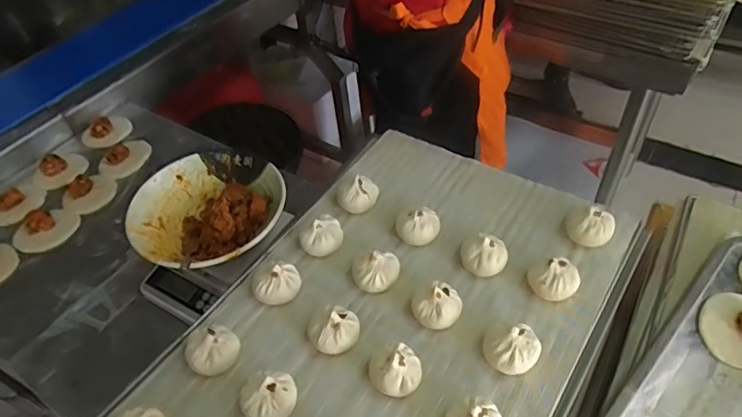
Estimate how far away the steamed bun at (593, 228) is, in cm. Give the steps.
Endpoints: (564, 225), (615, 225)
True span ~ 6.2 cm
Span in pixels = 615 - 564 = 51 px
Focal length ~ 520 px
Depth = focal length * true span / span in pixels = 520 * 6.2 / 51 = 63.2 cm
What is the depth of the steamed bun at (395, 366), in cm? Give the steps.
Endpoints: (396, 342), (396, 398)
True span ~ 5.7 cm
Span in pixels = 398 - 342 = 56 px
Depth = focal length * true span / span in pixels = 520 * 5.7 / 56 = 52.9 cm
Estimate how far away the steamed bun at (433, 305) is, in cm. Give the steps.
Endpoints: (410, 305), (462, 305)
True span ~ 5.9 cm
Span in pixels = 462 - 410 = 52 px
Depth = focal length * true span / span in pixels = 520 * 5.9 / 52 = 59.0 cm
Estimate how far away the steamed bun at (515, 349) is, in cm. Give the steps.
Endpoints: (481, 349), (541, 349)
True span ~ 6.3 cm
Span in pixels = 541 - 481 = 60 px
Depth = focal length * true span / span in pixels = 520 * 6.3 / 60 = 54.6 cm
